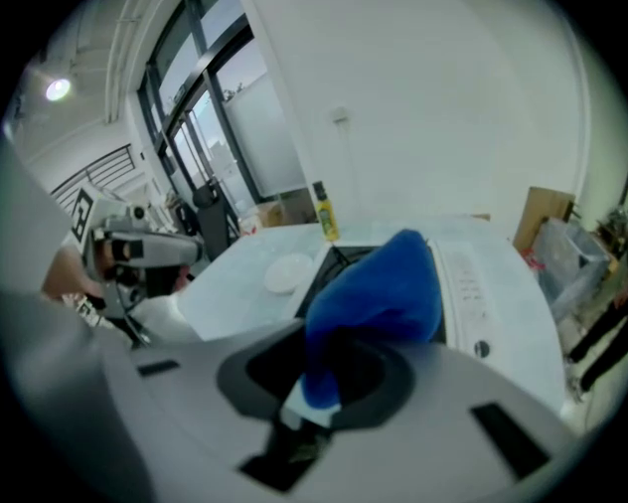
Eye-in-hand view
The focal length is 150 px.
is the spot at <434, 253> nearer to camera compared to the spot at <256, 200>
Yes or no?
Yes.
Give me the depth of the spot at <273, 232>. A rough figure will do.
30 in.
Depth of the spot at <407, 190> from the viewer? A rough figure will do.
33 in.
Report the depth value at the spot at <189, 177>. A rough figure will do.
85 in.
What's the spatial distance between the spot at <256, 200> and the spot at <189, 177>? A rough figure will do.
70 in.
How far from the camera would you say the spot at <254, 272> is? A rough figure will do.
20 in.
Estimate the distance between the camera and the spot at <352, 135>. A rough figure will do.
31 in.
